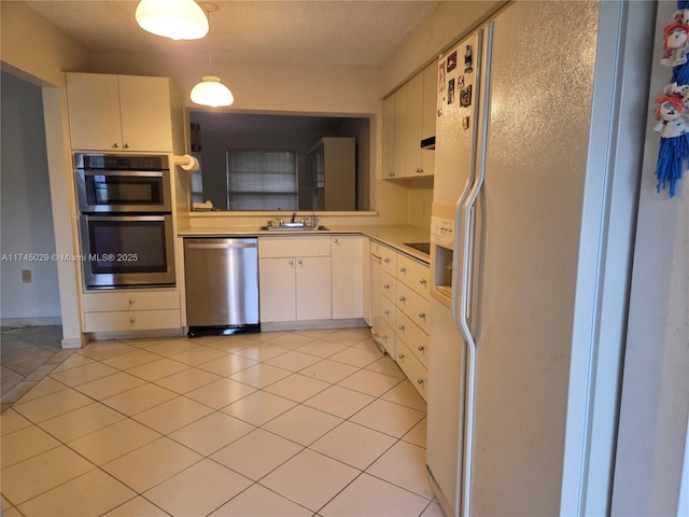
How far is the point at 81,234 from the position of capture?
340 centimetres

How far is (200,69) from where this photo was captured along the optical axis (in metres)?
3.92

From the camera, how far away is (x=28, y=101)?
12.3 ft

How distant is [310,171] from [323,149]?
1.52 metres

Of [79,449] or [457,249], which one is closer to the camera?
[457,249]

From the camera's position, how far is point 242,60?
3.97 metres

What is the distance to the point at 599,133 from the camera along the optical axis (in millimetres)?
860

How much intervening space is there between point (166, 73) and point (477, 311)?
3.76 meters

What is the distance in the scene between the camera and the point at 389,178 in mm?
4156

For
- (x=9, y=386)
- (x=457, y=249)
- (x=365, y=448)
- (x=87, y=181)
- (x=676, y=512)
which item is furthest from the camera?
(x=87, y=181)

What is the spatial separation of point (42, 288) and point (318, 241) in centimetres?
266

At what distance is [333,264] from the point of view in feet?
12.5

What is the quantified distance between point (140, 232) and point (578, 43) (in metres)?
3.40

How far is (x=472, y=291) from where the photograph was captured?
132 cm

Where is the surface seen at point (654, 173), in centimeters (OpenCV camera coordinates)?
(61, -17, 84)

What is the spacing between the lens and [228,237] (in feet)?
11.7

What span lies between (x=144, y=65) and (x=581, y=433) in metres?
4.27

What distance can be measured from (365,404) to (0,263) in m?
3.71

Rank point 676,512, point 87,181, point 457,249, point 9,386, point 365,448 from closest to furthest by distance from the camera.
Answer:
point 676,512, point 457,249, point 365,448, point 9,386, point 87,181

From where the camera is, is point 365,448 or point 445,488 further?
point 365,448

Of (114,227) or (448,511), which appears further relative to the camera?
(114,227)

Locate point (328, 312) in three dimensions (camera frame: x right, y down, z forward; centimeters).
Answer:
(-14, 49, 386)

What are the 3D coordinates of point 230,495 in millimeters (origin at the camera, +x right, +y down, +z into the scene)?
(-465, 972, 1742)
